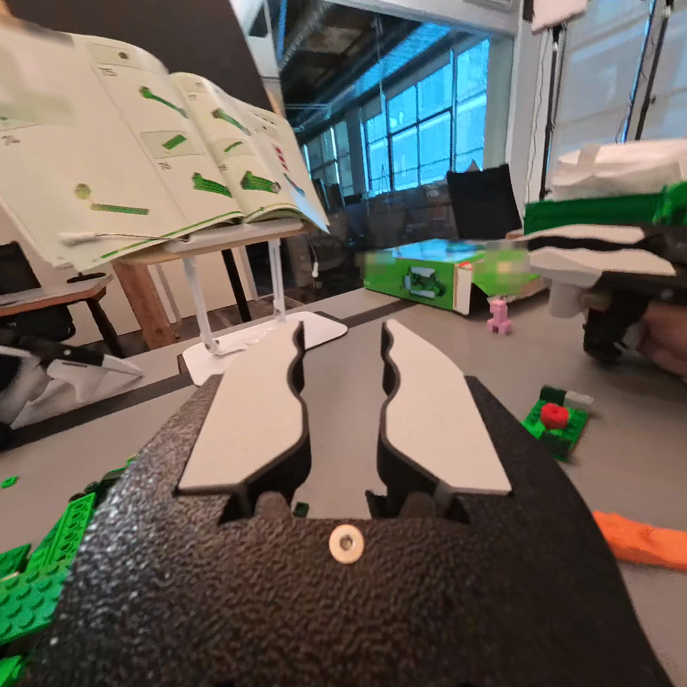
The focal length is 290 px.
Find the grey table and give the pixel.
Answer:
[483,371]

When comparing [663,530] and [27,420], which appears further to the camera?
[27,420]

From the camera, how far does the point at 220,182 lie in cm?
31.8

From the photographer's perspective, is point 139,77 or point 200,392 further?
point 139,77

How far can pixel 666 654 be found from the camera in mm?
108

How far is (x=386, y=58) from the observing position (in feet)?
12.83

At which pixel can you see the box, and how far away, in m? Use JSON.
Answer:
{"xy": [420, 278], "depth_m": 0.494}

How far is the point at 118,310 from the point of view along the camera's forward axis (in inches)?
121.44

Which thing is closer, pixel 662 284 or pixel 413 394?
pixel 413 394

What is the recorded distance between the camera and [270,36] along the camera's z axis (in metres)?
2.59

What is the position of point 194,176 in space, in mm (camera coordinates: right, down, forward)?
(-153, -172, 296)

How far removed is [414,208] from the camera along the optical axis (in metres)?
3.98

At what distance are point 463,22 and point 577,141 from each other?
1.81 metres

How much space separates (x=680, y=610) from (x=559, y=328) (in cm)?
30.1

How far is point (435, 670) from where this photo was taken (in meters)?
0.04

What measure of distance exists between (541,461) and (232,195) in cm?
39.2

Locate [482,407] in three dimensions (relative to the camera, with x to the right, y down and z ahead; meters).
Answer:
(0.039, 0.018, 0.082)

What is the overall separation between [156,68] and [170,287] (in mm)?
3549

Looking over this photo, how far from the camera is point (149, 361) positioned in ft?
1.45
